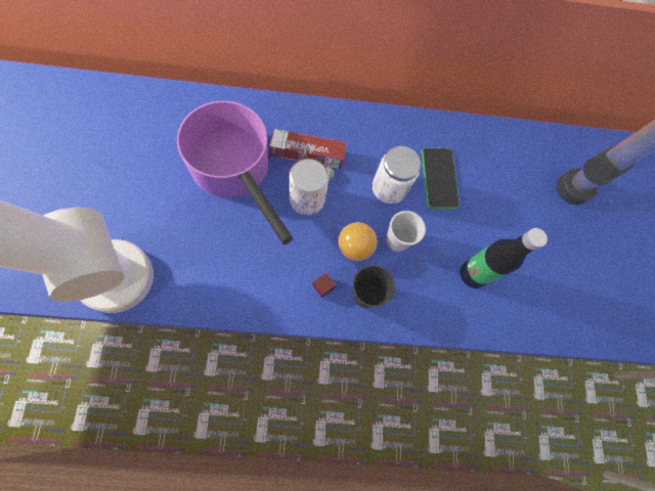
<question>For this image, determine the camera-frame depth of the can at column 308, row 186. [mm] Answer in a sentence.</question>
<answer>The camera is 756 millimetres from the can at column 308, row 186.</answer>
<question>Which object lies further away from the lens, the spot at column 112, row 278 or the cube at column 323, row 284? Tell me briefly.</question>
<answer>The cube at column 323, row 284, I'd say.</answer>
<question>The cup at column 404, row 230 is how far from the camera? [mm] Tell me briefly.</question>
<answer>Estimated at 851 millimetres.</answer>
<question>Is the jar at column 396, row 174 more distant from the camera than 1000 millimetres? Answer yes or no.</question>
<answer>No</answer>
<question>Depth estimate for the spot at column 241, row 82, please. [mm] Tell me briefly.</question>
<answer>About 1096 millimetres from the camera.</answer>
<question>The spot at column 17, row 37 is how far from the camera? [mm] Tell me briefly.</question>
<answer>About 998 millimetres from the camera.</answer>
